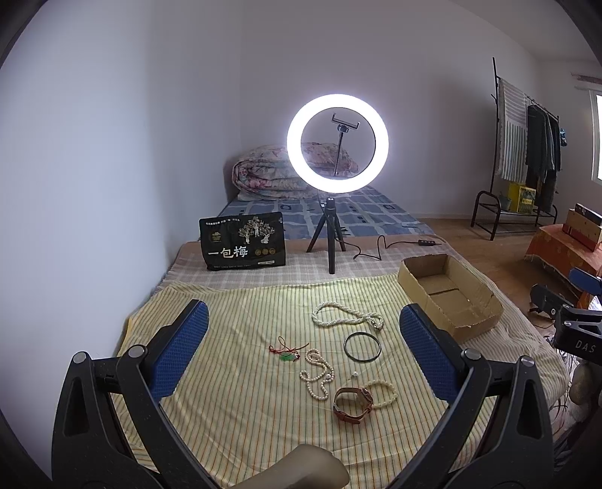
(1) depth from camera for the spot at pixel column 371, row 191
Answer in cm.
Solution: ~158 cm.
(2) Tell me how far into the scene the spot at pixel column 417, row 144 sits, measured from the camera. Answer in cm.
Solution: ~170 cm.
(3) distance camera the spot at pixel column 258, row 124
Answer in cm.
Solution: ~159 cm.
